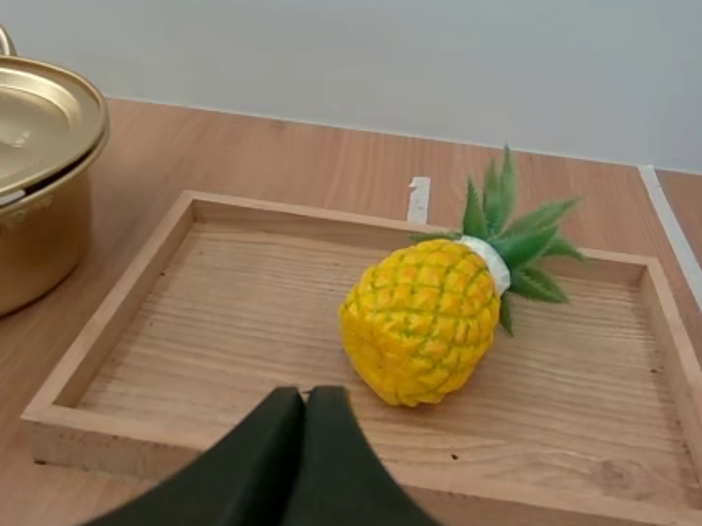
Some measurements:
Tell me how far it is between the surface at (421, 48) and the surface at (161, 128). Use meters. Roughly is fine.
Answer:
0.19m
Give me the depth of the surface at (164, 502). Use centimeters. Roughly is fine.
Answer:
Roughly 7cm.
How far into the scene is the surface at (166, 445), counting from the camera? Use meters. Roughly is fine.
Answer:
About 0.23m.
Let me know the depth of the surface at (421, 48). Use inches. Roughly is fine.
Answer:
About 17in from the camera.
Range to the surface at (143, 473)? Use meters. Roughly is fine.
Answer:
0.24m from the camera.
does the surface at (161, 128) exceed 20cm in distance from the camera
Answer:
yep
